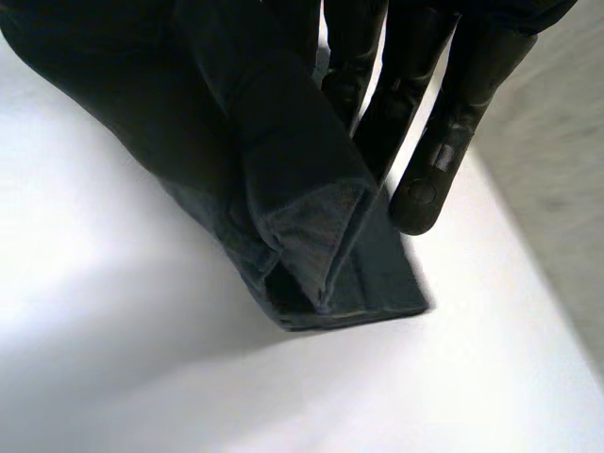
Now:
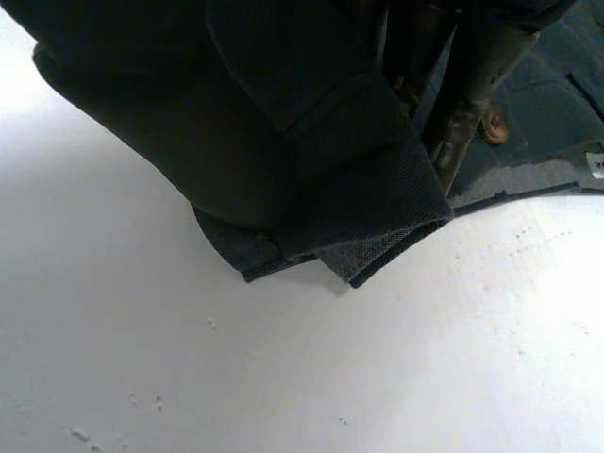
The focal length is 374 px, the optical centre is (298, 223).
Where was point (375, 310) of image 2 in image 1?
[147, 415]
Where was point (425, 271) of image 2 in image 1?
[187, 387]
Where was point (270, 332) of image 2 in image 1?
[73, 436]
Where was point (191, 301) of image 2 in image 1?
[21, 421]
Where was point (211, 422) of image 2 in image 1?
out of view
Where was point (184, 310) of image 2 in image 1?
[16, 427]
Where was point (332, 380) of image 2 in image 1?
out of view
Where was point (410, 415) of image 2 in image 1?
out of view
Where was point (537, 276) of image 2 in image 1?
[273, 382]
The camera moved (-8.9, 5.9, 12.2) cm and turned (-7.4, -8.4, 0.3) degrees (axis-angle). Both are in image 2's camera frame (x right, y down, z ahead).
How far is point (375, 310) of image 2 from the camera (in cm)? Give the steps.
Same point in image 1: (147, 415)
Lens distortion: small
Without the rotation = (147, 415) rotated by (7.4, 8.4, -0.3) degrees = (215, 351)
Disparity in x = 215 − 375 = -160 px
Pixels from centre = 215 − 298 = -83 px
Depth = (focal length × move right − pixels from centre × move ahead) / disparity = (374 × (-8.9) − (-83) × 12.2) / (-160) = (-3328.6 − (-1012.6)) / (-160) = -2316 / (-160) = 14.5 cm
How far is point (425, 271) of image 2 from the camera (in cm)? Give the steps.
Same point in image 1: (187, 387)
Lens distortion: small
Without the rotation = (187, 387) rotated by (7.4, 8.4, -0.3) degrees = (249, 329)
Disparity in x = 249 − 425 = -176 px
Pixels from centre = 249 − 298 = -49 px
Depth = (focal length × move right − pixels from centre × move ahead) / disparity = (374 × (-8.9) − (-49) × 12.2) / (-176) = (-3328.6 − (-597.8)) / (-176) = -2730.8 / (-176) = 15.5 cm
